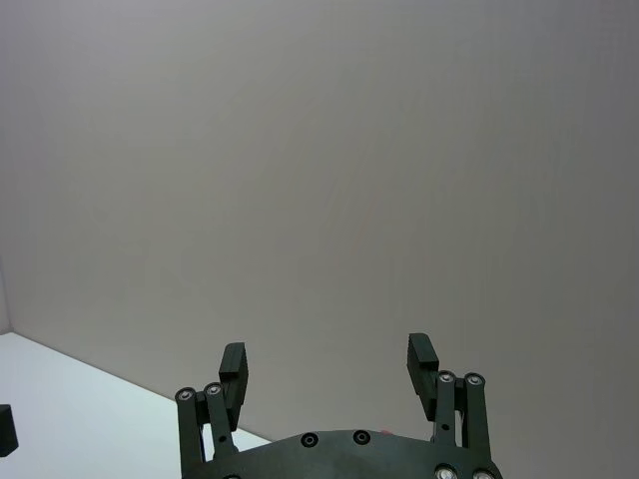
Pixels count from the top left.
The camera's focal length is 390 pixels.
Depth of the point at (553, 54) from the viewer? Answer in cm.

Estimated at 25.7 cm.

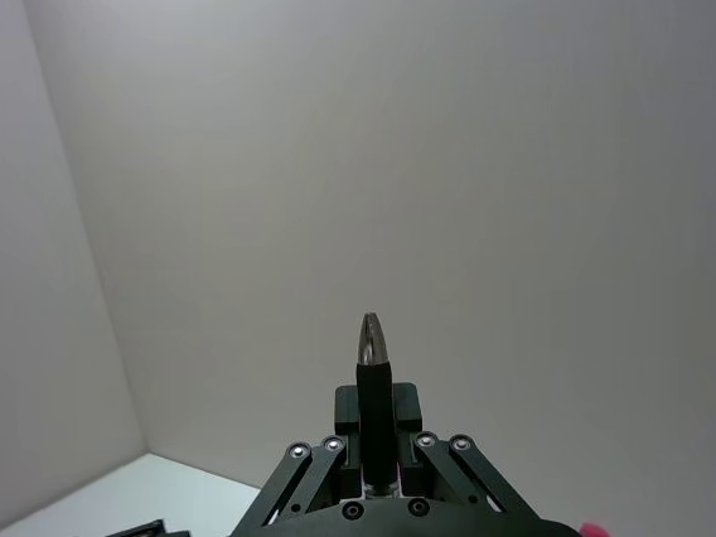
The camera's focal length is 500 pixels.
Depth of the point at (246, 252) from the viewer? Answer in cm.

Estimated at 56.2 cm.

